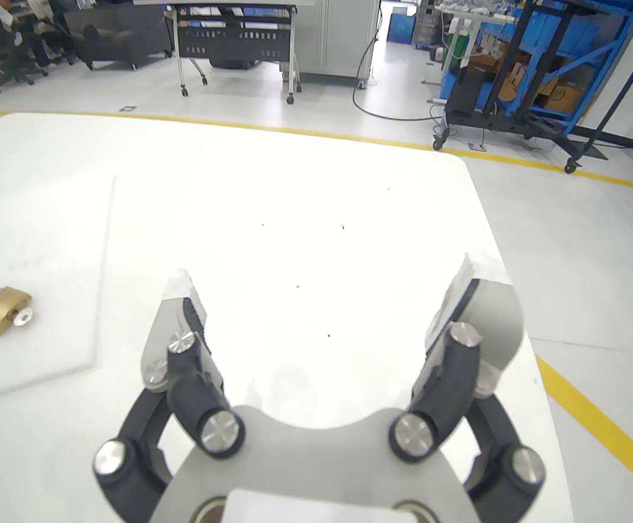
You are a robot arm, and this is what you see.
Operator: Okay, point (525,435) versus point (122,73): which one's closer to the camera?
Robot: point (525,435)
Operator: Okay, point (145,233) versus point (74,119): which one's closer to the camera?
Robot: point (145,233)
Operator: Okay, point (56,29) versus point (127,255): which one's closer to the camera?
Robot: point (127,255)
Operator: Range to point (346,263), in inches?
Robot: 12.0 inches
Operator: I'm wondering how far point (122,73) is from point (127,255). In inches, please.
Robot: 159.0 inches
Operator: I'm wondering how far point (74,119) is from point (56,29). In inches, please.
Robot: 177.2 inches
